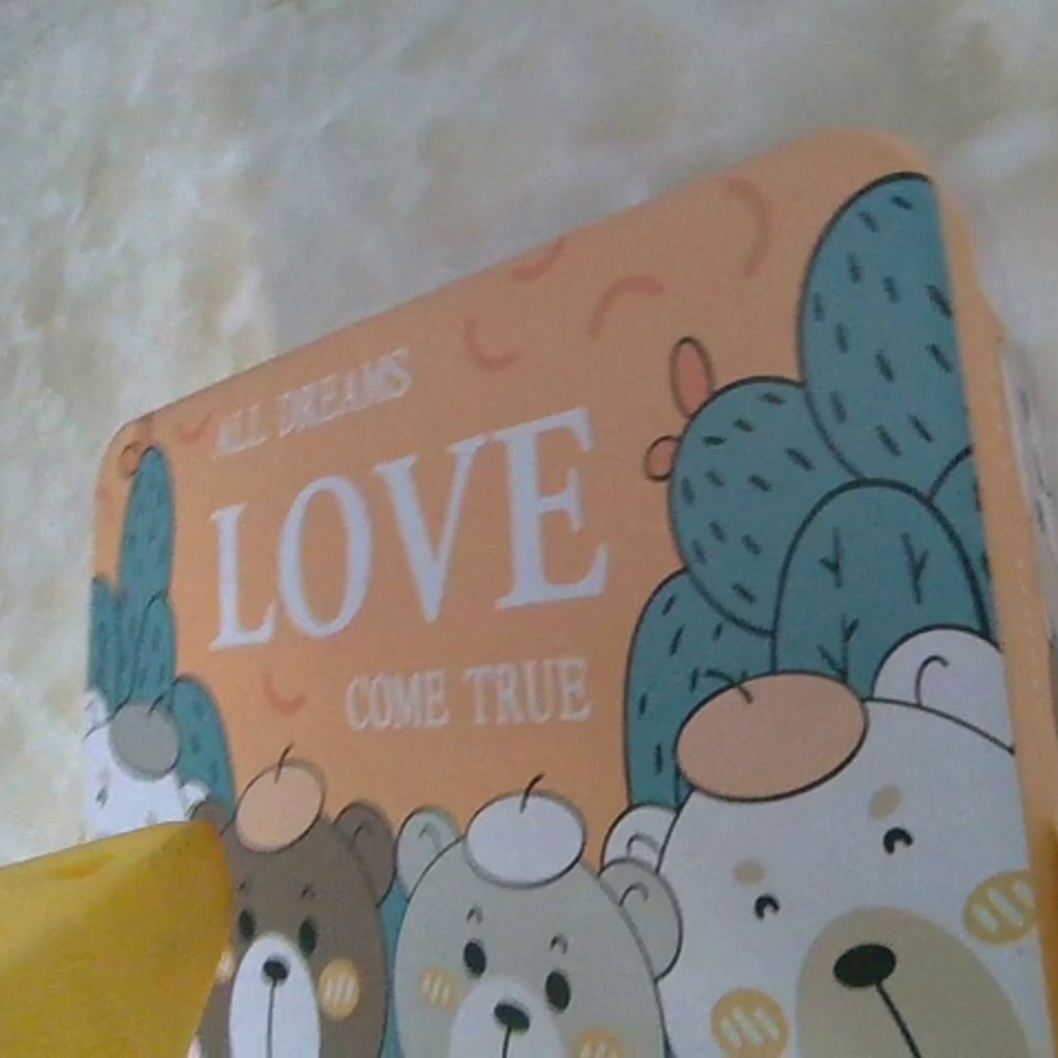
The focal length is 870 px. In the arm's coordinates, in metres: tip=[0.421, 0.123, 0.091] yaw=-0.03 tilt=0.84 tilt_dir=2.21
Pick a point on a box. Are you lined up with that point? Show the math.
Box: pixel (583, 627)
Going straight down, the gripper lands at: (664, 858)
Offset right in the image ≈ -0.011 m
Offset up in the image ≈ 0.026 m
Image right, in the arm's axes = (cos(yaw), sin(yaw)) = (cos(-0.03), sin(-0.03)) = (1.000, -0.030)
Image up, in the arm's axes = (-sin(yaw), cos(yaw)) = (0.030, 1.000)
Move = offset right × image right + offset up × image up = -0.011 × (1.000, -0.030) + 0.026 × (0.030, 1.000) = (-0.010, 0.026) m
New position = tip + move = (0.421, 0.123) + (-0.010, 0.026) = (0.411, 0.149) m
Distance to move = √((-0.010)² + 0.026²) = 0.028 m
Lined up (within 0.02 m)? 0.028 ≥ 0.02, so no
